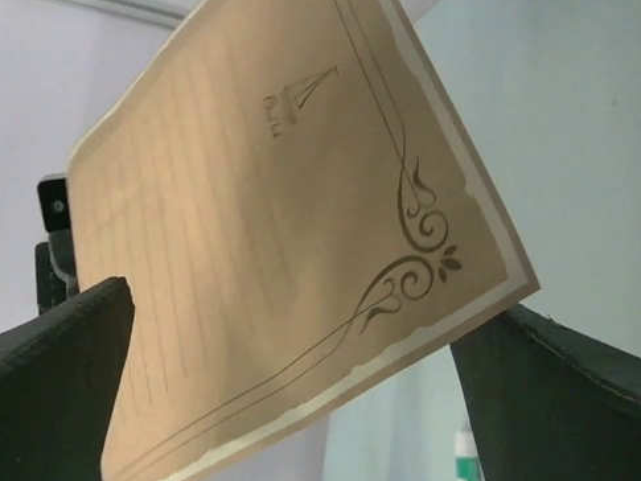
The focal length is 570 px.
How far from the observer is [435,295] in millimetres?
125

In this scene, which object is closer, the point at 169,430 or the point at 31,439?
the point at 31,439

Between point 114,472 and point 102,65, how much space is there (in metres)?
0.785

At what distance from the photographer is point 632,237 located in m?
0.412

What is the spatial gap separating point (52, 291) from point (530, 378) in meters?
0.335

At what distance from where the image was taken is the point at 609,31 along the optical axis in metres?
0.461

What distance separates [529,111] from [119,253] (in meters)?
0.436

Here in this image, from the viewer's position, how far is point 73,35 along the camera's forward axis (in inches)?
33.45

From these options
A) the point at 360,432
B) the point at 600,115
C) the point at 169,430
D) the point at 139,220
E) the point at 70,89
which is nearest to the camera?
the point at 169,430

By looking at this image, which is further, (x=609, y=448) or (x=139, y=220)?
(x=139, y=220)

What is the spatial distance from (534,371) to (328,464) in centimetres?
82.8

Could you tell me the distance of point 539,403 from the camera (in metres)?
0.097

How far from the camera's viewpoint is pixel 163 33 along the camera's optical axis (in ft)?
2.951

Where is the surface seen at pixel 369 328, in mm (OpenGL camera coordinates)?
(11, -21, -137)

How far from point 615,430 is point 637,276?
0.374 meters

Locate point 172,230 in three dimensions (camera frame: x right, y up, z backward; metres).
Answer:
(-0.056, 0.004, -0.210)

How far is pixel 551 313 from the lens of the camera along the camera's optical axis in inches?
18.74

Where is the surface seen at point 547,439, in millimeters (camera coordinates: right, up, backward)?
(36, -32, -95)

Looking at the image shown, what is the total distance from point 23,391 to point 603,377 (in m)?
0.088

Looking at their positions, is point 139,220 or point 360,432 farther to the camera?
point 360,432

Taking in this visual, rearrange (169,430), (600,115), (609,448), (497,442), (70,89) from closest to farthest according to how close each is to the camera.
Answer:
(609,448)
(497,442)
(169,430)
(600,115)
(70,89)

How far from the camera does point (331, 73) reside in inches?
6.15

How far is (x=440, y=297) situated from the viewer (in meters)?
0.124
